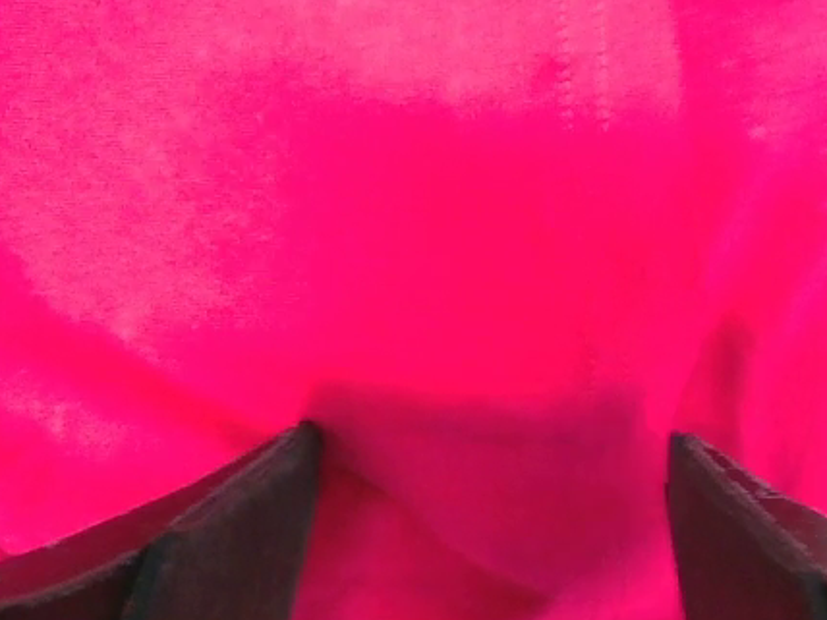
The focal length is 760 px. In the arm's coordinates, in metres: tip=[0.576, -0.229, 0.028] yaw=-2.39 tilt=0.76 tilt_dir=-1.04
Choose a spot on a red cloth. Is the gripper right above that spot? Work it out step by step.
Red cloth: pixel (453, 176)
Where the gripper would land: (488, 442)
Gap right in the image ≈ -0.007 m
Gap up in the image ≈ 0.051 m
Image right, in the arm's axes = (cos(yaw), sin(yaw)) = (cos(-2.39), sin(-2.39)) = (-0.731, -0.683)
Image up, in the arm's axes = (-sin(yaw), cos(yaw)) = (0.683, -0.731)
Move = gap right × image right + gap up × image up = -0.007 × (-0.731, -0.683) + 0.051 × (0.683, -0.731) = (0.040, -0.032) m
Goal = tip + move = (0.576, -0.229) + (0.040, -0.032) = (0.616, -0.261) m
Length of the move = √(0.040² + (-0.032)²) = 0.051 m
Lined up (within 0.02 m)? 0.051 ≥ 0.02, so no
